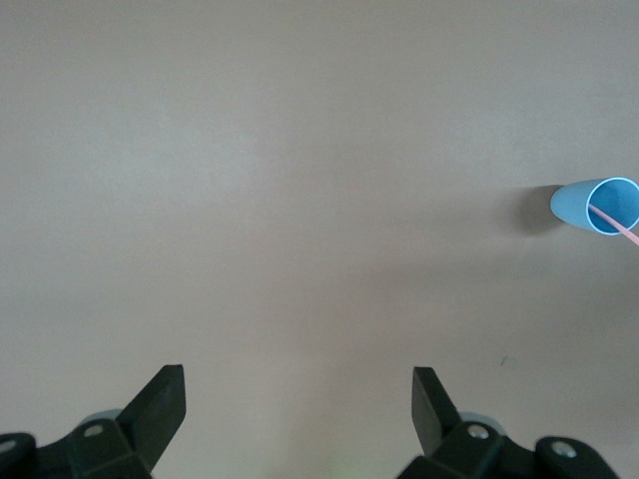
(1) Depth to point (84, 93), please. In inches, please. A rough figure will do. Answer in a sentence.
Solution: Judging by eye, point (84, 93) is 23 inches from the camera.
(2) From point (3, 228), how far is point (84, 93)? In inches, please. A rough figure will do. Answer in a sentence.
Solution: As the crow flies, point (3, 228) to point (84, 93) is 10 inches.
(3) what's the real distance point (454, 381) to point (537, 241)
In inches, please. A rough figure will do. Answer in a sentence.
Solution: As the crow flies, point (454, 381) to point (537, 241) is 11 inches.
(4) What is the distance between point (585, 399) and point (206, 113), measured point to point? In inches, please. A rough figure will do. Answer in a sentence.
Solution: The actual distance between point (585, 399) and point (206, 113) is close to 31 inches.
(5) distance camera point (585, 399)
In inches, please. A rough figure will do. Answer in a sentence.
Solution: Measured from the camera, point (585, 399) is 26 inches away.
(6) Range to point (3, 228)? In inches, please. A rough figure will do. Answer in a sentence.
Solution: Point (3, 228) is at a depth of 24 inches.
